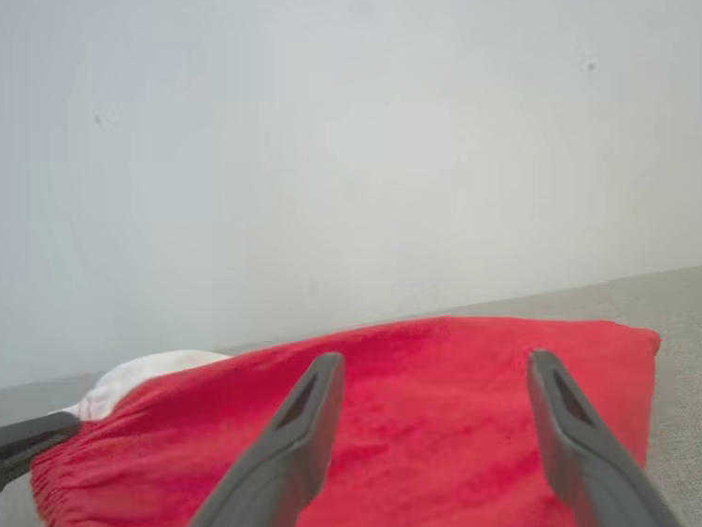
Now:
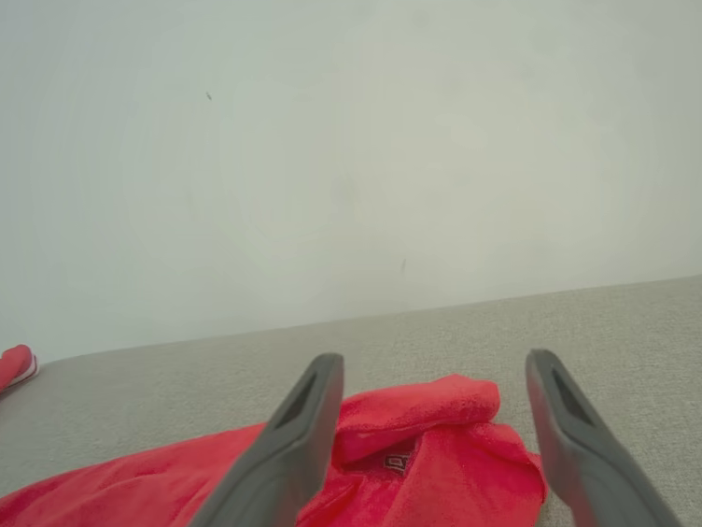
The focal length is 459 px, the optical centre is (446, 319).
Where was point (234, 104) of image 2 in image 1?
[125, 126]
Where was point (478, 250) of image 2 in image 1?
[386, 269]
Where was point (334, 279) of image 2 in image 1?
[241, 303]
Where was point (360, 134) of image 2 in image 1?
[260, 156]
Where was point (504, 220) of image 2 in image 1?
[409, 239]
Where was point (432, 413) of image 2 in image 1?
hidden
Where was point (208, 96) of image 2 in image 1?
[96, 119]
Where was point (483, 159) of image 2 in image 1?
[385, 180]
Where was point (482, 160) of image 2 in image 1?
[384, 181]
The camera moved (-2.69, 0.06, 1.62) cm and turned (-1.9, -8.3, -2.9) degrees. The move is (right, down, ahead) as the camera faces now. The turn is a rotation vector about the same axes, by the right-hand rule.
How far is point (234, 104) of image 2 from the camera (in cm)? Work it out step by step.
In image 1: (125, 126)
Lens distortion: too large to triangulate
Estimated depth ~ 52.6 cm
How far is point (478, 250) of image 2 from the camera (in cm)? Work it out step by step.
In image 1: (386, 269)
Lens distortion: small
With the camera's turn undone = (386, 269) rotated by (1.9, 8.3, 2.9) degrees = (456, 253)
Disparity in x = 456 - 478 = -22 px
Pixels from centre = 456 - 446 = 10 px
Depth = (focal length * move right - pixels from centre * move ahead) / disparity = (459 * (-2.69) - 10 * 1.62) / (-22) = (-1234.71 - 16.2) / (-22) = -1250.91 / (-22) = 56.9 cm
